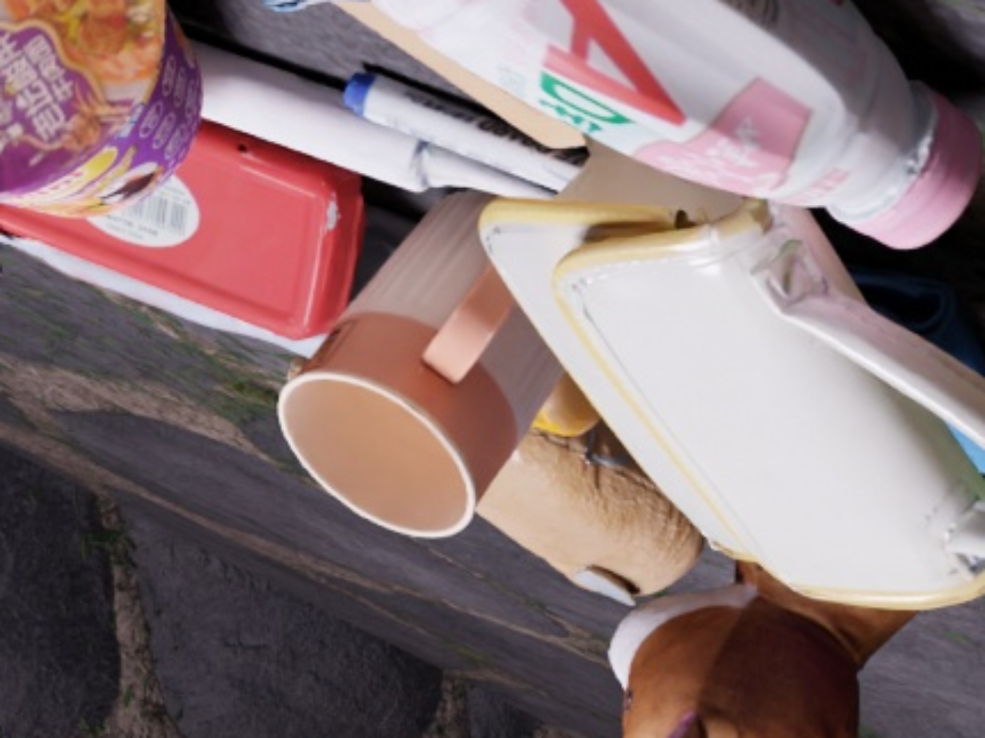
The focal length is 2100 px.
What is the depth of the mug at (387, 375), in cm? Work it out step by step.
Endpoints: (489, 200), (289, 447)
Real size ≈ 11.7 cm
Apparent size = √((489 − 289)² + (447 − 200)²) = 318 px
Depth = focal length × real size / apparent size = 2100 × 11.7 / 318 = 77.3 cm
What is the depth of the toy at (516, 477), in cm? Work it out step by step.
Endpoints: (277, 406), (703, 538)
Real size ≈ 21.7 cm
Apparent size = √((703 − 277)² + (538 − 406)²) = 446 px
Depth = focal length × real size / apparent size = 2100 × 21.7 / 446 = 102.2 cm
